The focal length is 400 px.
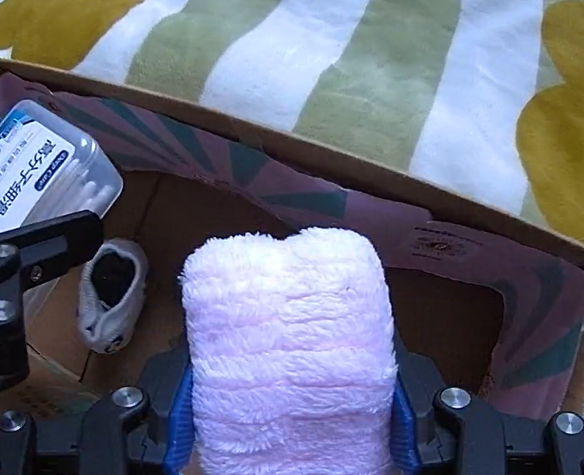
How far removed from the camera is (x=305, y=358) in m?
0.086

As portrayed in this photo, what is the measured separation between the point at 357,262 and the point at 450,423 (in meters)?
0.044

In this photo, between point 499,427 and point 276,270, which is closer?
point 499,427

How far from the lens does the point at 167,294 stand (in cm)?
23.8

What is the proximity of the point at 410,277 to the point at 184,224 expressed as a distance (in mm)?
141

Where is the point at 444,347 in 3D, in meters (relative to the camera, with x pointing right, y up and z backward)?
(0.085, -0.063, -0.210)

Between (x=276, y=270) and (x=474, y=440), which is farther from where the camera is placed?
(x=276, y=270)

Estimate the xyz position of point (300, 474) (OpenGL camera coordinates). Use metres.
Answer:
(0.002, -0.057, -0.085)

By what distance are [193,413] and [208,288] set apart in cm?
3.0

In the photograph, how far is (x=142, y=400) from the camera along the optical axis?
75mm

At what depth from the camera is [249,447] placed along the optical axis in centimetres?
8.3

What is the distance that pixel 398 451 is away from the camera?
78 millimetres

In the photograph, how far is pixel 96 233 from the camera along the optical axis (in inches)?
5.69

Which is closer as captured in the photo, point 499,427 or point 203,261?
point 499,427

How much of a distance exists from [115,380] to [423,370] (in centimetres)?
20.6

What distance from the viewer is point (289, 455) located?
3.37 inches

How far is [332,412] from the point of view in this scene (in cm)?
8.4

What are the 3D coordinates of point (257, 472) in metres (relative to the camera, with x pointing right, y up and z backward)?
(-0.008, -0.056, -0.084)

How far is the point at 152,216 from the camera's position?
25.2 centimetres

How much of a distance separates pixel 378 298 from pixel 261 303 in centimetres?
2.8

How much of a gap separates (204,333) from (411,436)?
0.169 feet
